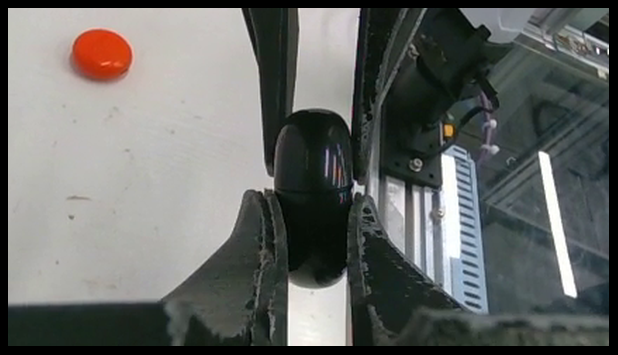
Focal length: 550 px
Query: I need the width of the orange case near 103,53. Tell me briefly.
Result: To grasp the orange case near 103,53, the gripper must open about 5.0cm.
